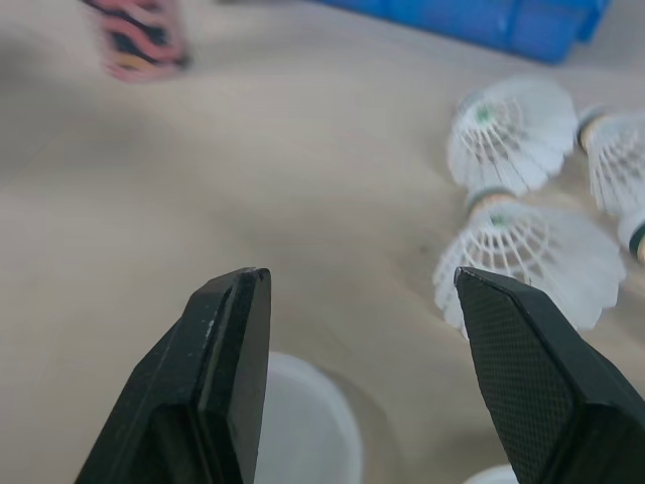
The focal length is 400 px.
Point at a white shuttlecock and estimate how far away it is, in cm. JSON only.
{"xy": [514, 126], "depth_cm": 20.9}
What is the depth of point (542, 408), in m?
0.064
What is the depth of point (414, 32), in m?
0.362
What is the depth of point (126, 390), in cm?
6.1
